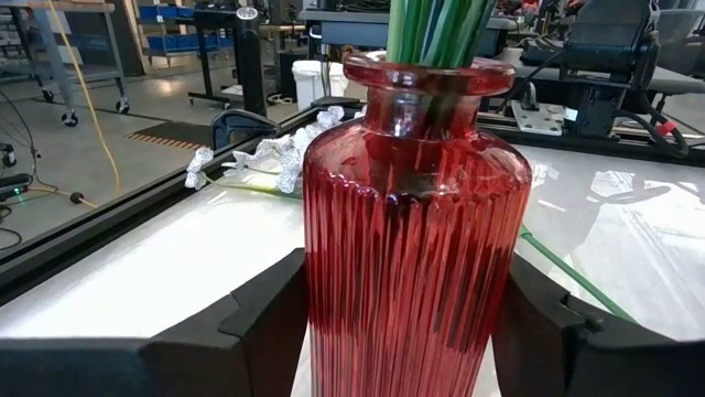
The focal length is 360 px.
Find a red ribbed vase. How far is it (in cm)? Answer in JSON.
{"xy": [413, 243], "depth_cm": 7.0}
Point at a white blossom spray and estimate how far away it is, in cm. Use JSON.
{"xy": [289, 171], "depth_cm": 29.6}
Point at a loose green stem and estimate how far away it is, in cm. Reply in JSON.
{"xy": [574, 276], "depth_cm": 21.5}
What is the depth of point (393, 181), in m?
0.069
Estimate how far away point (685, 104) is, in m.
3.620
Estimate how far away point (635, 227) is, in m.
0.280
